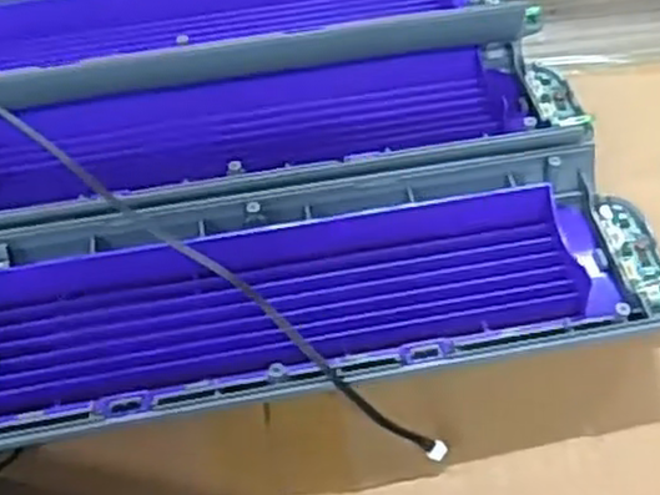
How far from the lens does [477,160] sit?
1.139 ft

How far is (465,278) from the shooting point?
1.074ft

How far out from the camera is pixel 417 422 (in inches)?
11.98

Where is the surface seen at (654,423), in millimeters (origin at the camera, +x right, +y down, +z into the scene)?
(110, 59, 299)

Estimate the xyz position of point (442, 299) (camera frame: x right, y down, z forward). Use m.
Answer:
(0.042, 0.019, 0.325)

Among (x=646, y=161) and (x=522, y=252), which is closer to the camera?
(x=522, y=252)

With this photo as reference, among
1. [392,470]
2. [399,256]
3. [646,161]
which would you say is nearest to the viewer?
[392,470]

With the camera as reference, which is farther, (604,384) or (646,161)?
(646,161)

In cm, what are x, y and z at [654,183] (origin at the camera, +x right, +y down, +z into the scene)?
(14.0, -2.7, 37.3)

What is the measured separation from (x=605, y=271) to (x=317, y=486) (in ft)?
0.433

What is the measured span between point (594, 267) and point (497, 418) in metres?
0.071

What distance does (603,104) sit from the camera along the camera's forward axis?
401 millimetres

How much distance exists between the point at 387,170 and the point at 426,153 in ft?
0.055

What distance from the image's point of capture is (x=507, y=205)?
0.330m

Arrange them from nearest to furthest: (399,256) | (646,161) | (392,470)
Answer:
1. (392,470)
2. (399,256)
3. (646,161)

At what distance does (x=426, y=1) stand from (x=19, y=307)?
214mm

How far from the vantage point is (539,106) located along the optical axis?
14.89 inches

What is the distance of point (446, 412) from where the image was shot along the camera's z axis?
30.8cm

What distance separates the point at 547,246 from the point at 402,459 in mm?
95

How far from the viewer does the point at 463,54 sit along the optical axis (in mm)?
389

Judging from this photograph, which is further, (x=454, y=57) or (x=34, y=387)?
(x=454, y=57)

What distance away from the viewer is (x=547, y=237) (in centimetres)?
32.7

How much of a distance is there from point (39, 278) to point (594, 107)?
0.821 ft
